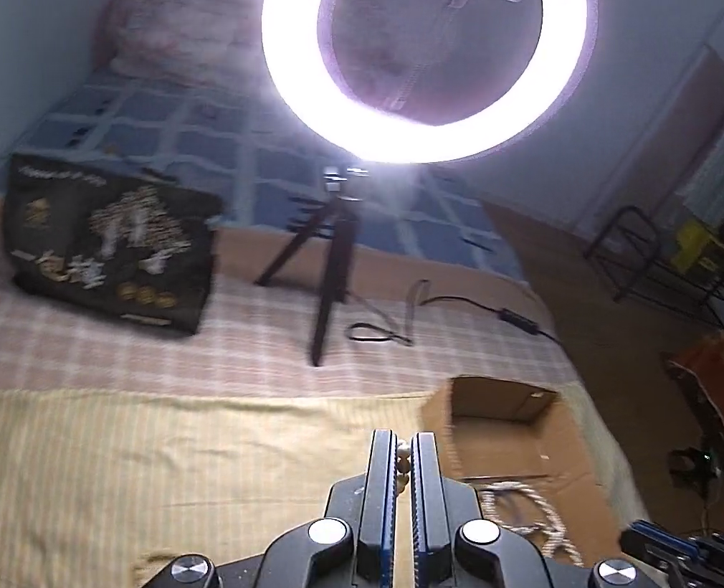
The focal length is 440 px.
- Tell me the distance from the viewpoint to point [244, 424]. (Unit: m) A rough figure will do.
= 0.4
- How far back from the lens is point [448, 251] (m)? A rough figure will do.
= 0.8
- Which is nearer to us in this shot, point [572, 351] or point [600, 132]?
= point [572, 351]
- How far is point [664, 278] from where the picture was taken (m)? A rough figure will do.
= 2.3
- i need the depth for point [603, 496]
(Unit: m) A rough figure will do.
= 0.4
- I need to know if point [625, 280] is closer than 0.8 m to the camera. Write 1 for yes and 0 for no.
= 0
